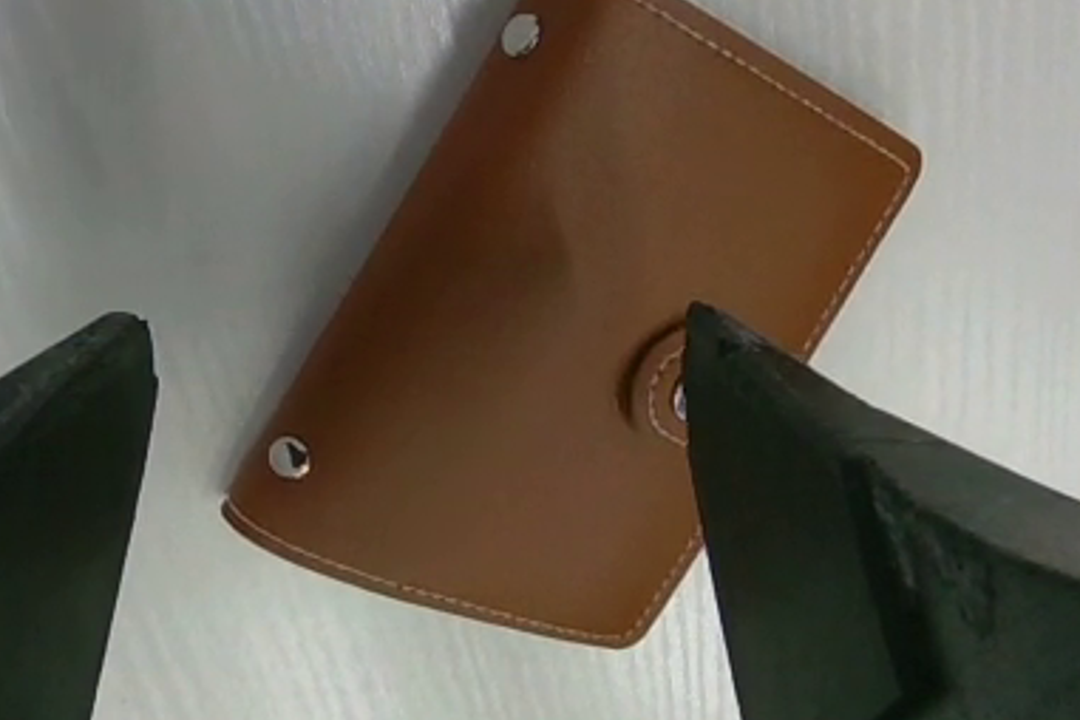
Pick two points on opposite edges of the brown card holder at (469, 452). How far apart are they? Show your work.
Physical span ≈ 10.4 cm
Edges: (416, 599), (747, 43)
Apparent span = sqrt((747 - 416)^2 + (599 - 43)^2) = 647 px
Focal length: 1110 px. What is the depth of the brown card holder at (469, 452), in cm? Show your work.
Depth = focal length * physical span / apparent span = 1110 * 10.4 / 647 = 17.8 cm
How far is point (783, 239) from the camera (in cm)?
18.0
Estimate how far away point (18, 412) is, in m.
0.105
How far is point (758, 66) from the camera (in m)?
0.169
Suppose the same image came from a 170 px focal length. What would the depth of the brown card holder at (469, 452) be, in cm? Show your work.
Depth = focal length * physical span / apparent span = 170 * 10.4 / 647 = 2.7 cm
